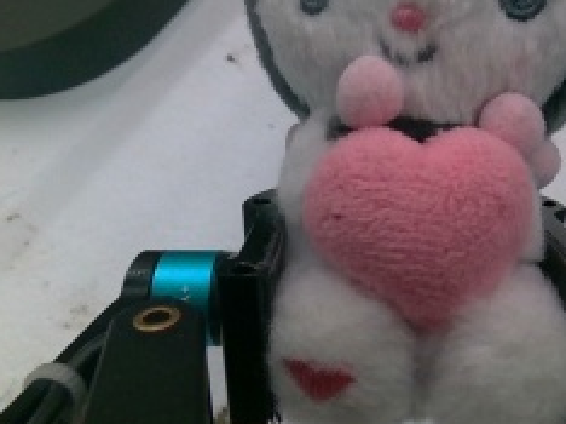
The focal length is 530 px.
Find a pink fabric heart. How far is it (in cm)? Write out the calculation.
Position in the image: (417, 209)
Opposite edges: (335, 145), (506, 268)
Size in the image = sqrt((506 - 335)^2 + (268 - 145)^2) = 211 px
Actual size: about 2.3 cm
Depth = focal length * actual size / size in the image = 530 * 2.3 / 211 = 5.8 cm
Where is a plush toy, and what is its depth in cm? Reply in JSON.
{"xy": [439, 18], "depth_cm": 6.1}
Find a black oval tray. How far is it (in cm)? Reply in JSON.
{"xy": [15, 1], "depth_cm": 26.8}
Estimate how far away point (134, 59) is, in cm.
24.6
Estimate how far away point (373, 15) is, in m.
0.063
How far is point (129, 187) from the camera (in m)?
0.216
